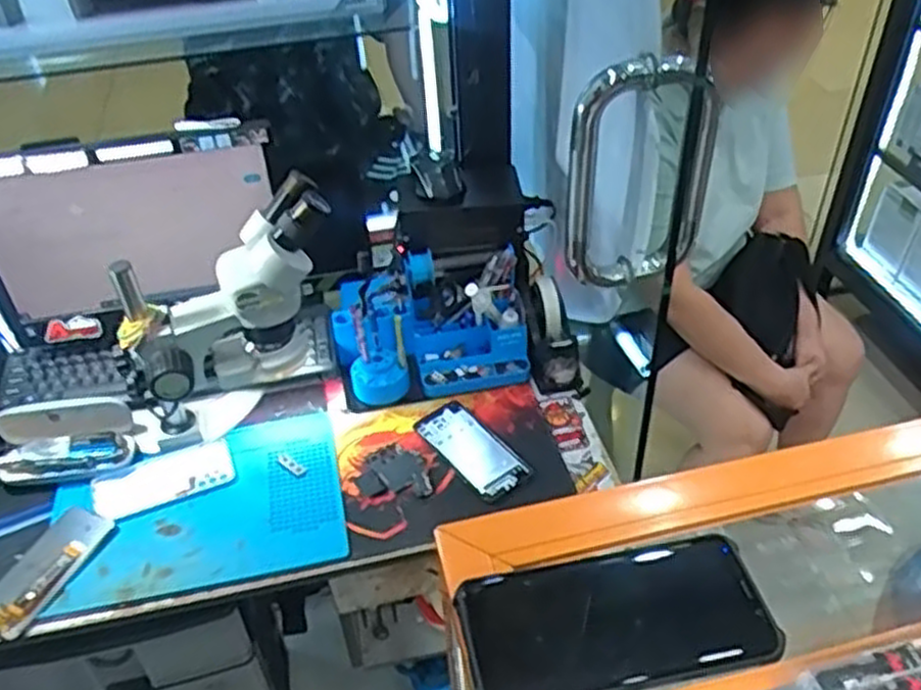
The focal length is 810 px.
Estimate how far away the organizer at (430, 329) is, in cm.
109.9
